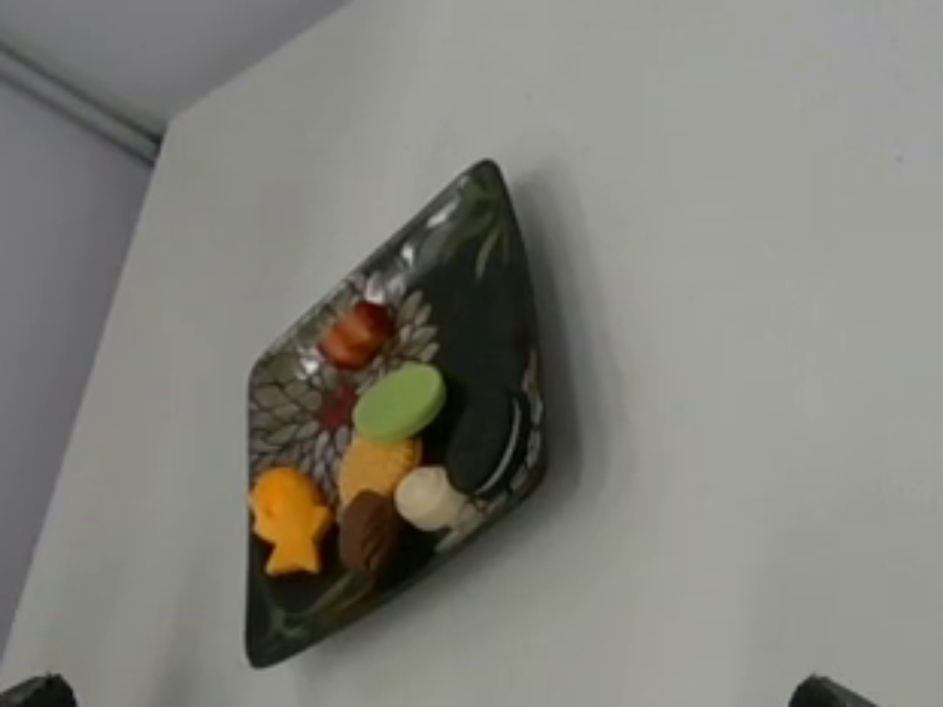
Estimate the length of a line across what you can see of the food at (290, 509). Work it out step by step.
Real size ≈ 5.1 cm
Edge pixels: (287, 467), (295, 570)
Apparent size = sqrt((295 - 287)^2 + (570 - 467)^2) = 103 px
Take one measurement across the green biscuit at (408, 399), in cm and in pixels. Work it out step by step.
Real size ≈ 4.5 cm
Edge pixels: (359, 433), (442, 378)
Apparent size = sqrt((442 - 359)^2 + (433 - 378)^2) = 100 px
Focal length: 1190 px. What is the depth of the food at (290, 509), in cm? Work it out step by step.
Distance from the camera = focal length * real size / apparent size = 1190 * 5.1 / 103 = 58.9 cm
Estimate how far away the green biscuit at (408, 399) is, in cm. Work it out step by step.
Distance from the camera = focal length * real size / apparent size = 1190 * 4.5 / 100 = 53.5 cm
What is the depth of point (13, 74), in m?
0.927
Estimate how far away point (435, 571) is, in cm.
50.7
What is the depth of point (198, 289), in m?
0.799
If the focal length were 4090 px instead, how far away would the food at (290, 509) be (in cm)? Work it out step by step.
Distance from the camera = focal length * real size / apparent size = 4090 * 5.1 / 103 = 202.5 cm
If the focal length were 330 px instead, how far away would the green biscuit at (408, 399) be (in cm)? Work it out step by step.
Distance from the camera = focal length * real size / apparent size = 330 * 4.5 / 100 = 14.8 cm
